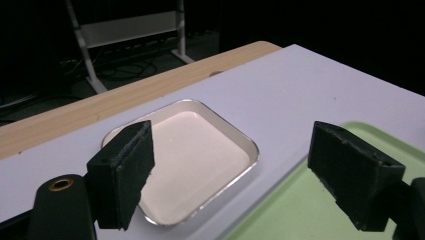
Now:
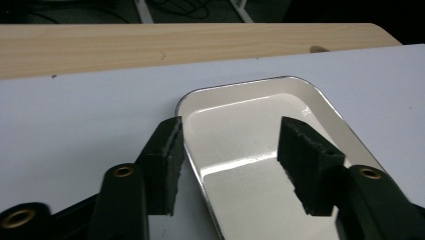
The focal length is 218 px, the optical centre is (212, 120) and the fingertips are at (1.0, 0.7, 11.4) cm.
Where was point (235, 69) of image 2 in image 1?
[145, 108]
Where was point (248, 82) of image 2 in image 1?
[149, 113]
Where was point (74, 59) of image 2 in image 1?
[33, 139]
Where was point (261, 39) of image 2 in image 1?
[170, 81]
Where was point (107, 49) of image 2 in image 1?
[56, 124]
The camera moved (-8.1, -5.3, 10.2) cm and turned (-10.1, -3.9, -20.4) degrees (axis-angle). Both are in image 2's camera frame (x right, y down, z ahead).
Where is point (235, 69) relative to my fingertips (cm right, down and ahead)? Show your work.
In image 1: (145, 108)
Lens distortion: small
Without the rotation = (145, 108) rotated by (10.1, 3.9, 20.4) degrees = (174, 49)
Shift in x = 174 - 235 = -61 px
Pixels from centre = 174 - 212 = -38 px
Depth = (focal length * move right - pixels from centre * move ahead) / shift = (218 * (-8.1) - (-38) * 10.2) / (-61) = (-1765.8 - (-387.6)) / (-61) = -1378.2 / (-61) = 22.6 cm
Right of the camera = (x - centre x) * depth / focal length = (235 - 212) * 22.6 / 218 = 2.4 cm
Down from the camera = (y - centre y) * depth / focal length = (69 - 120) * 22.6 / 218 = -5.3 cm
Offset = (right, down, depth) - fingertips = (2.4, -5.3, 22.6) - (1.0, 0.7, 11.4) = (1.4, -6.0, 11.2) cm
Would the fingertips close on that exact spot? no
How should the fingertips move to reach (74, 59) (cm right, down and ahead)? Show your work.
In image 1: (33, 139)
Lens distortion: small
Without the rotation = (33, 139) rotated by (10.1, 3.9, 20.4) degrees = (63, 42)
Shift in y = 42 - 59 = -17 px
Pixels from centre = 42 - 120 = -78 px
Depth = (focal length * move down - pixels from centre * move ahead) / shift = (218 * (-5.3) - (-78) * 10.2) / (-17) = (-1155.4 - (-795.6)) / (-17) = -359.8 / (-17) = 21.2 cm
Right of the camera ≈ -13.6 cm
Down from the camera ≈ -5.9 cm
Offset = (right, down, depth) - fingertips = (-13.6, -5.9, 21.2) - (1.0, 0.7, 11.4) = (-14.6, -6.6, 9.8) cm
Would the fingertips close on that exact spot? no
